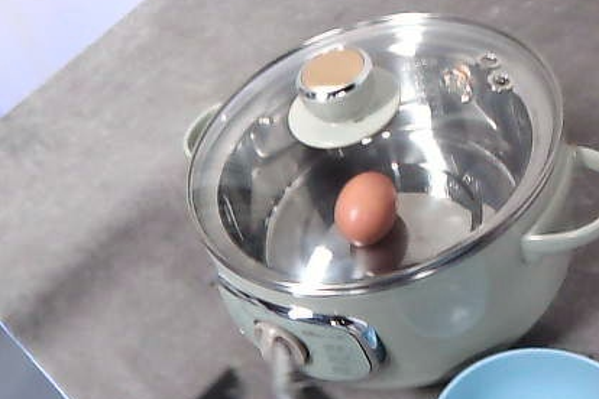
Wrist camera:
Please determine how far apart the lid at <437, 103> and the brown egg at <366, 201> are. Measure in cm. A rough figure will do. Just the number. 9
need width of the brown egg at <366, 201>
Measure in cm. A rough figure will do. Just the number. 4
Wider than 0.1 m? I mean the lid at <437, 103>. Yes
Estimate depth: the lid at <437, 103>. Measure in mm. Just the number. 449
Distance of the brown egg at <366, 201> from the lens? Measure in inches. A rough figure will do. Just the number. 17
